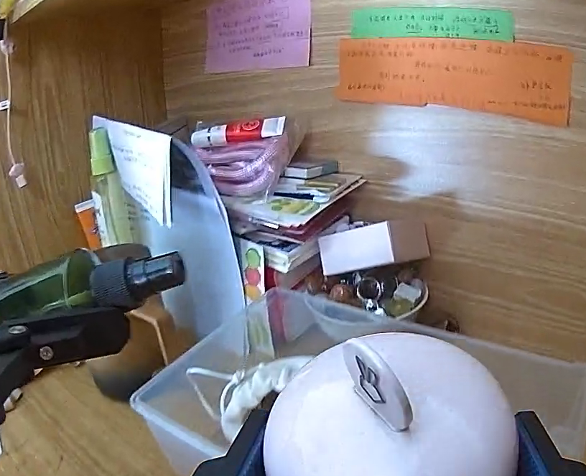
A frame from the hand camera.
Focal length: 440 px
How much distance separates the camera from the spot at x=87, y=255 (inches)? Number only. 6.9
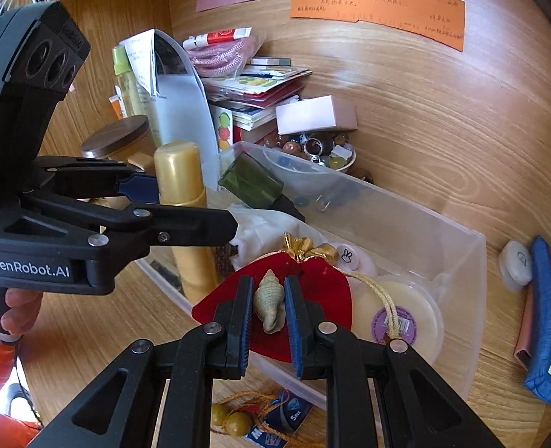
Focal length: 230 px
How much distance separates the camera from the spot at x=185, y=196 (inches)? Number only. 4.0
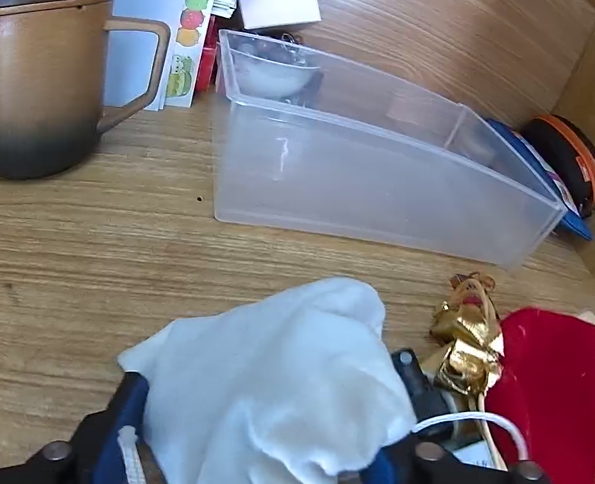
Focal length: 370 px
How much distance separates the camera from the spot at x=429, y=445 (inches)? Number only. 3.0
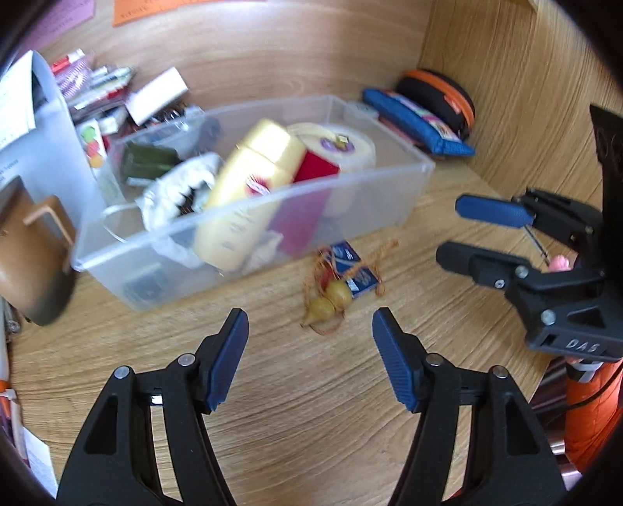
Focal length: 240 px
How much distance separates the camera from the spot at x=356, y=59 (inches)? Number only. 12.1
